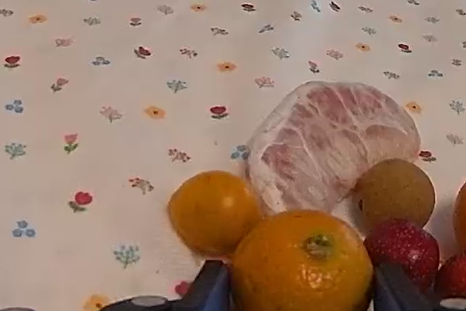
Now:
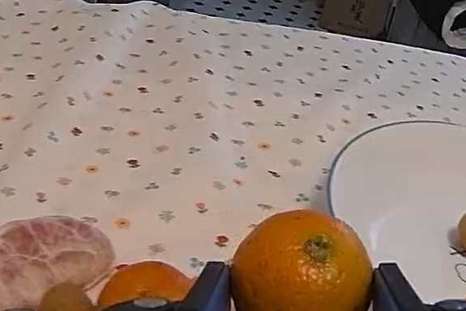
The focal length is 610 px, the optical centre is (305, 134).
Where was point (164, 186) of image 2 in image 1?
[446, 76]
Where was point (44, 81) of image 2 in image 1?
out of view
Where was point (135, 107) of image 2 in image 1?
out of view
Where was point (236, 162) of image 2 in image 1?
out of view
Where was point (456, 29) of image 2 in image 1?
out of view
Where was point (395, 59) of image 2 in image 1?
out of view
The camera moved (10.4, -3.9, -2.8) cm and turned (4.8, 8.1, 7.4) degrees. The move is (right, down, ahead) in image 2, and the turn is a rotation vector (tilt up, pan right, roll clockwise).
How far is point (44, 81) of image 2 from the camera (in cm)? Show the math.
Same point in image 1: out of view, so can't triangulate
Depth by eye ≈ 39.8 cm
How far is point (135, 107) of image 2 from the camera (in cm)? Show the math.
Same point in image 1: out of view, so can't triangulate
Depth by eye ≈ 40.2 cm
